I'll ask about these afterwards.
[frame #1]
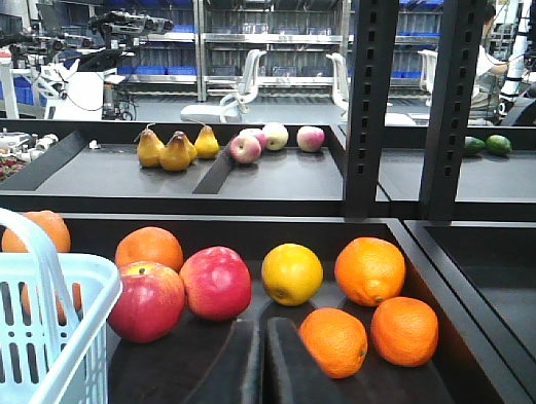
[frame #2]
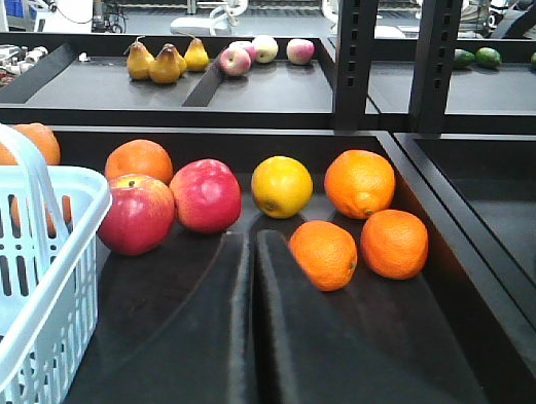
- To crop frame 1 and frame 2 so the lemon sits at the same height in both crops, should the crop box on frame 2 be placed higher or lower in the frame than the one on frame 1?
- Higher.
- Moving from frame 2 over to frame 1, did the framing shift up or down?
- Up.
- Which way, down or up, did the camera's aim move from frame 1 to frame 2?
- Down.
